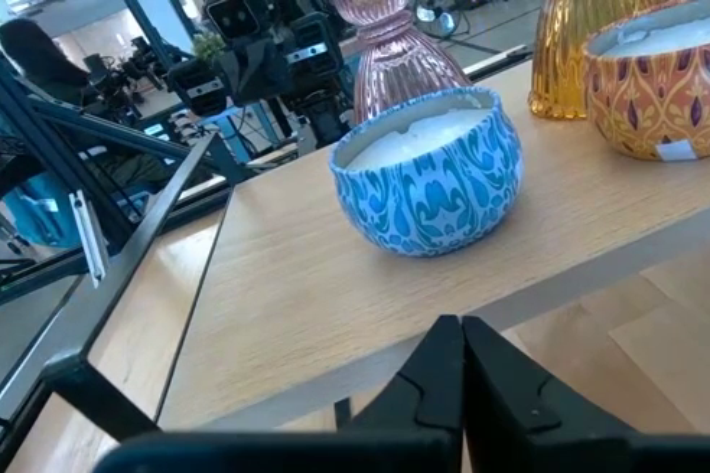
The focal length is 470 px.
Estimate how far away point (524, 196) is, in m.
0.162
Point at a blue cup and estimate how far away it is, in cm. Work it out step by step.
Position in the image: (423, 204)
Opposite edges: (347, 214), (517, 135)
Size in pixels = √((517 − 347)² + (214 − 135)²) = 187 px
Real size ≈ 5.6 cm
Distance = focal length × real size ÷ size in pixels = 470 × 5.6 ÷ 187 = 14.1 cm
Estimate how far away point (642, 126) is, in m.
0.139
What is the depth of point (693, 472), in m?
0.035
